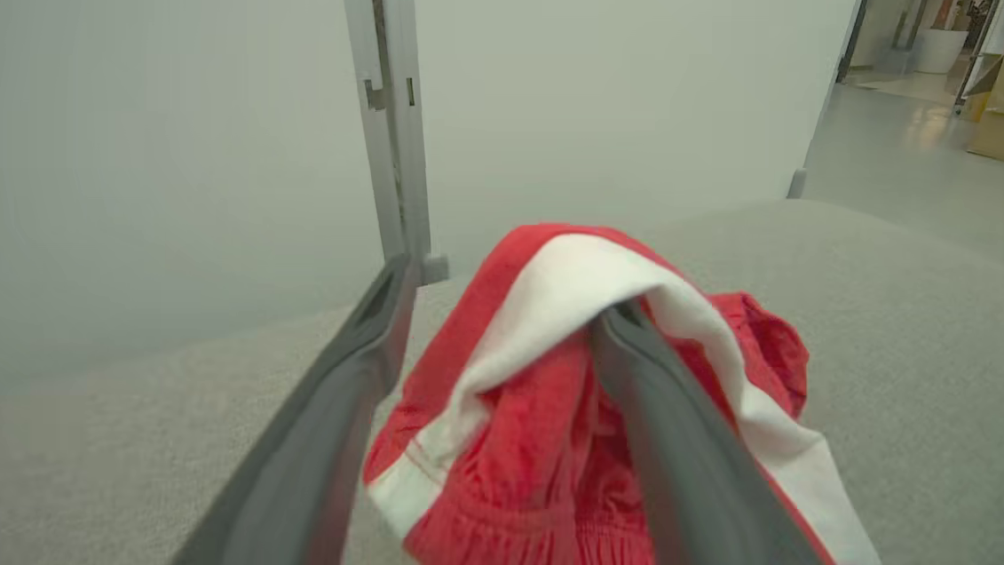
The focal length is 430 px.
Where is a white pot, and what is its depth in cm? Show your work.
Location: (938, 50)
Edges: (937, 73), (940, 29)
Span in the image = √((940 - 937)² + (73 - 29)²) = 44 px
Real span ≈ 36.4 cm
Depth = focal length · real span / span in the image = 430 · 36.4 / 44 = 355.7 cm
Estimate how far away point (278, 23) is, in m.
0.46
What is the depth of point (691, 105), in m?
0.78
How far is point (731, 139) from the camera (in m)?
0.87
